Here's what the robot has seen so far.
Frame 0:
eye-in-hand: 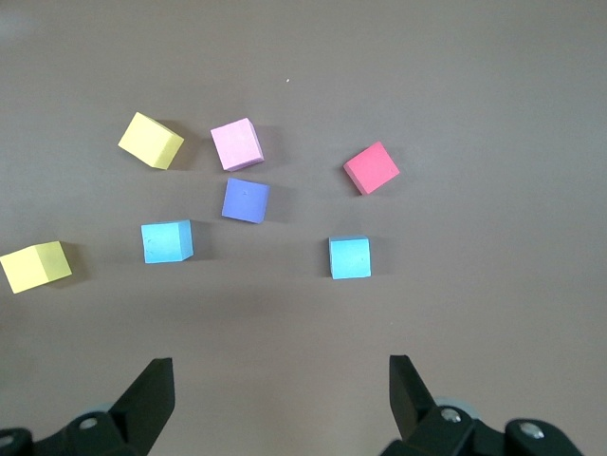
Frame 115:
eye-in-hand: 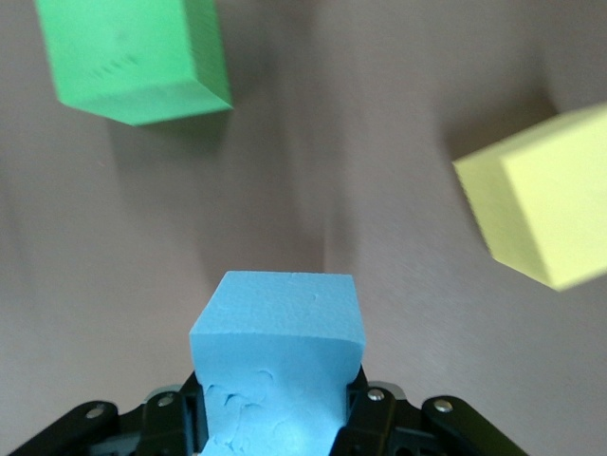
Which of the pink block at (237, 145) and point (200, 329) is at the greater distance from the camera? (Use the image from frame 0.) Point (200, 329).
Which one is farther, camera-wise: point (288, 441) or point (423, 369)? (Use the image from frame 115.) Point (423, 369).
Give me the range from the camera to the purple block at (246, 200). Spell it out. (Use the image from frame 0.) Fifty-seven centimetres.
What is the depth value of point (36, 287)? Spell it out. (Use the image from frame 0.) Sixty-four centimetres.
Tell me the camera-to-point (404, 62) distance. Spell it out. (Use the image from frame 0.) Sixty centimetres.
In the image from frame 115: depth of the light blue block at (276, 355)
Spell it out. Twelve centimetres.
